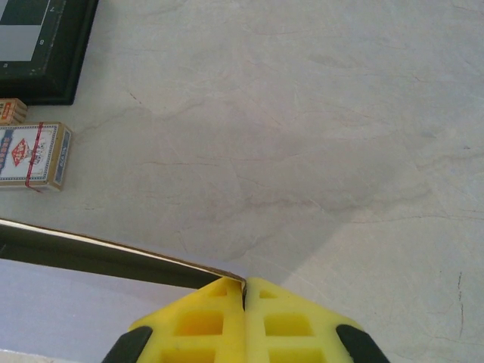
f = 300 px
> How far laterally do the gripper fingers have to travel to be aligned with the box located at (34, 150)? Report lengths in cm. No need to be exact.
Left by 18 cm
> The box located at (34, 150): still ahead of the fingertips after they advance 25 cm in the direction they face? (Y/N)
N
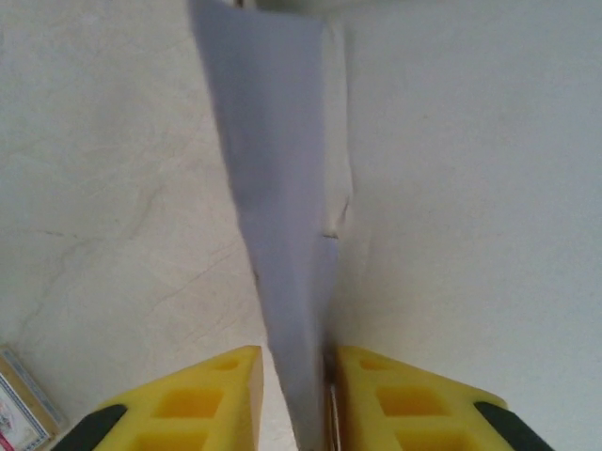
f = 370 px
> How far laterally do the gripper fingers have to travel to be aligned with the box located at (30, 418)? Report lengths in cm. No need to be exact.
Left by 13 cm
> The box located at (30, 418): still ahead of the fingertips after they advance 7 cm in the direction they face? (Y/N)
N
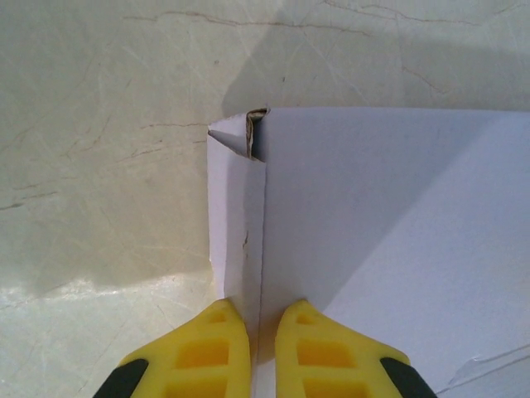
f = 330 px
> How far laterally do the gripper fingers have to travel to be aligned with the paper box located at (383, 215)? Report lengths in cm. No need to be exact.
Right by 4 cm
